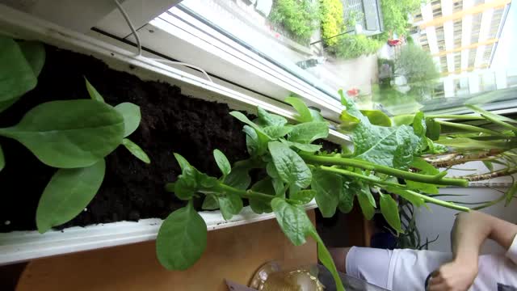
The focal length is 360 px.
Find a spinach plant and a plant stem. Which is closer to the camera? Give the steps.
Spinach plant: at (89, 177), depth ≈ 28.4 cm
Plant stem: at (385, 170), depth ≈ 43.7 cm
Comparison: 28.4 < 43.7
Closer: spinach plant
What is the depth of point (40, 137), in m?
0.264
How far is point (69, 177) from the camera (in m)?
0.277
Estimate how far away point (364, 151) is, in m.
0.469
